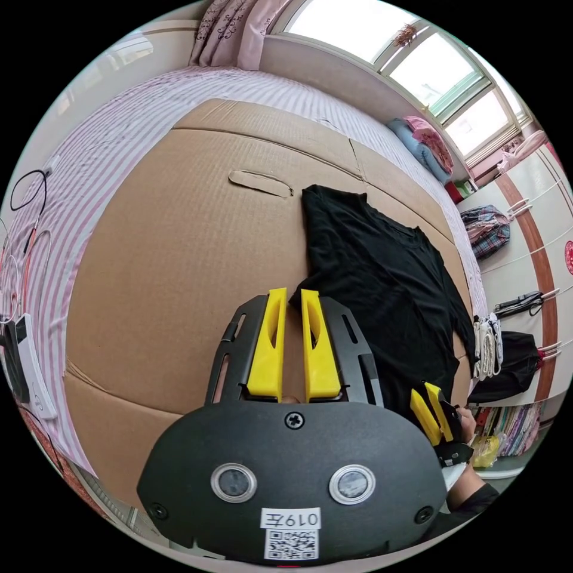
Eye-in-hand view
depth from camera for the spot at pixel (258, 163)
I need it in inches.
12.0
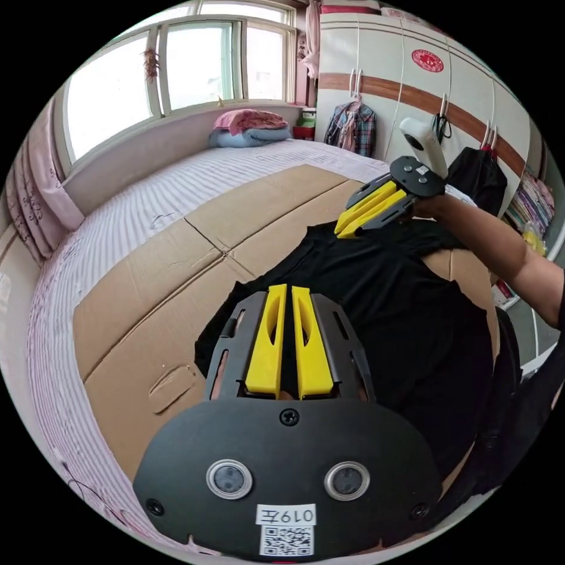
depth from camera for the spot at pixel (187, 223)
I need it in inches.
20.8
